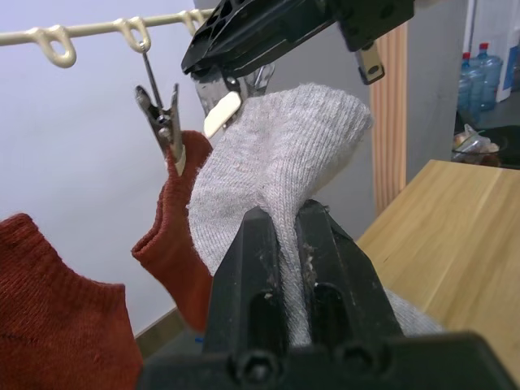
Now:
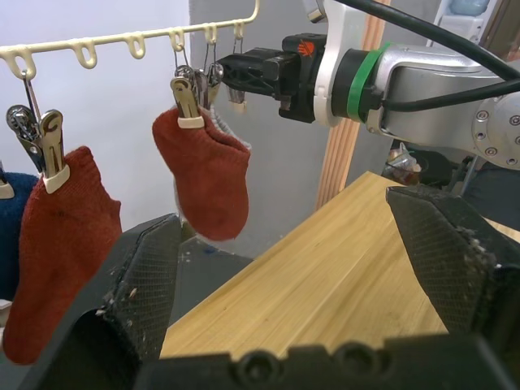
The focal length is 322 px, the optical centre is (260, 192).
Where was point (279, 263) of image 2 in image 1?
hidden
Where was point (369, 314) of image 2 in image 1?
hidden
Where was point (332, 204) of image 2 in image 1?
[395, 206]
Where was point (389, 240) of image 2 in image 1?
[484, 237]
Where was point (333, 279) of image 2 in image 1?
[416, 303]
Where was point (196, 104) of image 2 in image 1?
moved
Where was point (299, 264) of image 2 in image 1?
hidden
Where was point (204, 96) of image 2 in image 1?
moved
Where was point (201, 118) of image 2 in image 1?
moved
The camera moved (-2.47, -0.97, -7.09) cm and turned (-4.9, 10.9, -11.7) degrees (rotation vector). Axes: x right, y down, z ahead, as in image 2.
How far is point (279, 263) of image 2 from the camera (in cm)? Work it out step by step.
Same point in image 1: hidden, so can't triangulate
Depth: about 39.2 cm
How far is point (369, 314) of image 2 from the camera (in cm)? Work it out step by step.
Same point in image 1: hidden, so can't triangulate
Depth: about 34.0 cm
